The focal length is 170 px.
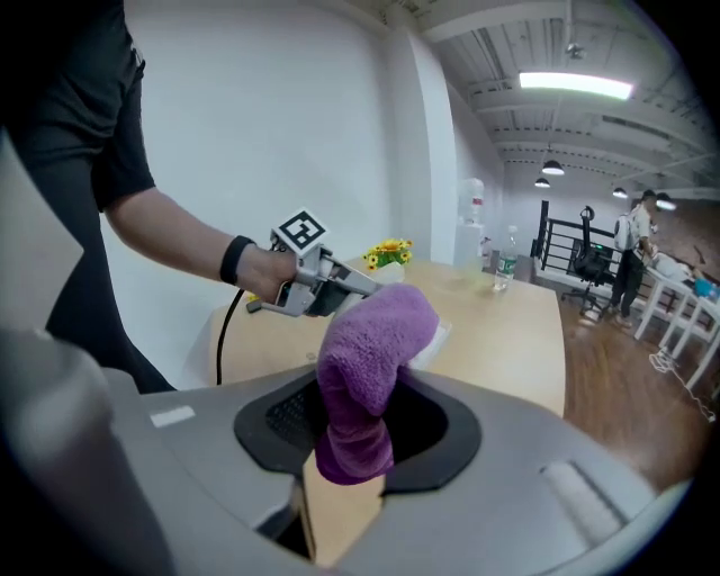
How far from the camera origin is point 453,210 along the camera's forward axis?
1370mm

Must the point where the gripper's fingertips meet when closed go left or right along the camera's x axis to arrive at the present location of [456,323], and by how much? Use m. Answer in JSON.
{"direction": "right", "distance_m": 0.263}

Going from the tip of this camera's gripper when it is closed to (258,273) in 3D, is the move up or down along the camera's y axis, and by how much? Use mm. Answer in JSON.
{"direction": "up", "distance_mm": 67}

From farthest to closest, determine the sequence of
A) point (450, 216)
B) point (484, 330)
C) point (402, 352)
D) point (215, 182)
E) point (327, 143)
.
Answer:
point (450, 216) → point (327, 143) → point (215, 182) → point (484, 330) → point (402, 352)

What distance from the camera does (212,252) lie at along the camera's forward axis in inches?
7.77

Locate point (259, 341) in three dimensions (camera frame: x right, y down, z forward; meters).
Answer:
(-0.285, 0.162, 0.422)

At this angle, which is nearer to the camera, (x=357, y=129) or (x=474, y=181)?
(x=357, y=129)

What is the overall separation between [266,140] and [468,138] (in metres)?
3.495

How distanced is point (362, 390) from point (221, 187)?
2.816ft

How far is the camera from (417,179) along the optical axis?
1.065m

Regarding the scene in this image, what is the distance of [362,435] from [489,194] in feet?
16.359

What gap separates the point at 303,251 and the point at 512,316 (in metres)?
0.569

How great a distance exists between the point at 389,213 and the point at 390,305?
4.058 ft

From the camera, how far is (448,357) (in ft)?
1.071

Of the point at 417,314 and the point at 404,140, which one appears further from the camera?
the point at 404,140

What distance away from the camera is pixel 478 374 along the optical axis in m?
0.273

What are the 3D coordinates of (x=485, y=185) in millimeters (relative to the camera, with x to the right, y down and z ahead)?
(2788, -2216, 3001)

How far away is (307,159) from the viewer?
723mm

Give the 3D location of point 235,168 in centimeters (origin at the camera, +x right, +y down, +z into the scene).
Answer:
(-52.8, -48.7, 53.8)

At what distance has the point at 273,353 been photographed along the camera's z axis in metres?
0.379

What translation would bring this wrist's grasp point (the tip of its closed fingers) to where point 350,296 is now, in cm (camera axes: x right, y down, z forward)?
(-1.0, -3.2, 16.7)

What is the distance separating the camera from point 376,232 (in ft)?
3.780

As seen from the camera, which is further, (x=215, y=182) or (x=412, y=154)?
(x=412, y=154)

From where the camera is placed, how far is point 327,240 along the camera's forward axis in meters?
0.925

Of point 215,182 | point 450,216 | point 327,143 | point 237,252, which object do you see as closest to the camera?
point 237,252

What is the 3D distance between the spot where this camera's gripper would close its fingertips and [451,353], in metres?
0.322

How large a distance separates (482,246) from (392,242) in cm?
164.5
